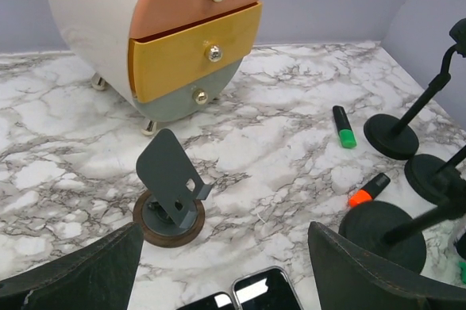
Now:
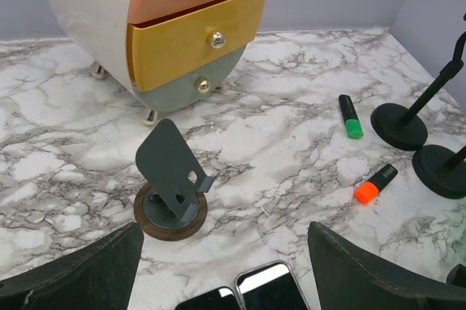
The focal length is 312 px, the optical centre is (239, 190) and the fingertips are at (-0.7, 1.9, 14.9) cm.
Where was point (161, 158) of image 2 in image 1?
[161, 166]
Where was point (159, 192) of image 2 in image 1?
[158, 199]
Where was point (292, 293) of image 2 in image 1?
[288, 299]
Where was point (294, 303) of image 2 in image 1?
[290, 309]
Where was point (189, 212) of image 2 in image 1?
[187, 219]
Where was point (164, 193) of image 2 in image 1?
[163, 200]
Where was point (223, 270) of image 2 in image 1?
[220, 276]
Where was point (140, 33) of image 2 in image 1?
[141, 47]
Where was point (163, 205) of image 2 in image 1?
[162, 213]
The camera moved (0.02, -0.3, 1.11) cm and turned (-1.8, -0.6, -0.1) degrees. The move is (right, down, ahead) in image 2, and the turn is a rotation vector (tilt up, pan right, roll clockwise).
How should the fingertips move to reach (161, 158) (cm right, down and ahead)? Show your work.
Same point in image 1: (161, 166)
Lens distortion: small
Without the rotation = (161, 166) rotated by (1.8, 0.6, 0.1) degrees = (164, 156)
Parallax in x = 164 - 161 = 3 px, too small to triangulate
Depth by eye: about 31.2 cm
Right of the camera = (x - centre x) * depth / focal length = (161 - 239) * 31.2 / 312 = -7.8 cm
Down from the camera = (y - centre y) * depth / focal length = (158 - 190) * 31.2 / 312 = -3.2 cm
From the fingertips = (right, down, depth) - fingertips = (-7.8, -3.2, 31.2) - (-0.7, 1.9, 14.9) = (-7.1, -5.1, 16.3) cm
Between the fingers? no
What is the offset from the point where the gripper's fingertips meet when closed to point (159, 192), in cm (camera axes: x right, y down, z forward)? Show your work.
Same point in image 1: (158, 199)
Lens distortion: small
Without the rotation = (158, 199) rotated by (1.8, 0.6, 0.1) degrees = (162, 189)
Parallax in x = 162 - 159 = 3 px, too small to triangulate
Depth by eye: about 31.3 cm
Right of the camera = (x - centre x) * depth / focal length = (159 - 239) * 31.3 / 312 = -8.0 cm
Down from the camera = (y - centre y) * depth / focal length = (192 - 190) * 31.3 / 312 = 0.2 cm
From the fingertips = (right, down, depth) - fingertips = (-8.0, 0.2, 31.3) - (-0.7, 1.9, 14.9) = (-7.3, -1.7, 16.4) cm
Between the fingers? no
